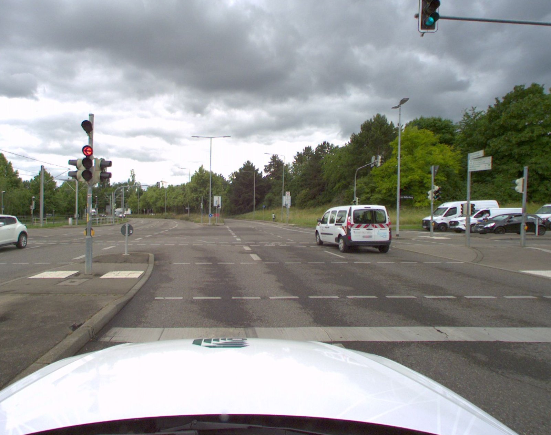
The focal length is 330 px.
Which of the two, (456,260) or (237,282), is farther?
(456,260)

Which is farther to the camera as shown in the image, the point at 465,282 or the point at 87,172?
the point at 465,282

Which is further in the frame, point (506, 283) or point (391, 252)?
point (391, 252)

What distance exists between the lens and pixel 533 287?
7764 mm

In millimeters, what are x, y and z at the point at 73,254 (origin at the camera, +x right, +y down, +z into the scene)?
(-7544, 1385, 11325)

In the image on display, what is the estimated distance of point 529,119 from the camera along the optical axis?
48.1m

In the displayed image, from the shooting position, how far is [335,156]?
6422cm

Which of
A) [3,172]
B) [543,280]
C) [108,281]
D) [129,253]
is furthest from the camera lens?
[3,172]

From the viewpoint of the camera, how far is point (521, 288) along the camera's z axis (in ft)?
24.7

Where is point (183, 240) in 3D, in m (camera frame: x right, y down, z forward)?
(-5.22, 1.30, 18.08)

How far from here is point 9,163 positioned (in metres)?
55.3

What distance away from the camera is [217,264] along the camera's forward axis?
9.70 m

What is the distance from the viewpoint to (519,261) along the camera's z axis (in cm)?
1132

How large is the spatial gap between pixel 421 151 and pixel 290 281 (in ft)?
150

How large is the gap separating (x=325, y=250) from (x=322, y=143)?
62125 millimetres

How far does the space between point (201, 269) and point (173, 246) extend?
653 cm

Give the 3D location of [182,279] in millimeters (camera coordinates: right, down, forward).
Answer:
(-2169, 1407, 7412)

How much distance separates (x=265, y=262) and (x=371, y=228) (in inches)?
171

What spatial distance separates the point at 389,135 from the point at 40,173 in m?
65.9

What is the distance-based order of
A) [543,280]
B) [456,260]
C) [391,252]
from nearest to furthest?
[543,280]
[456,260]
[391,252]

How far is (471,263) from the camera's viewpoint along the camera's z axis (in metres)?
11.1

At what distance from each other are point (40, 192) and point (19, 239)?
59582mm

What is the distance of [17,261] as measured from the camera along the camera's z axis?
9.35 m
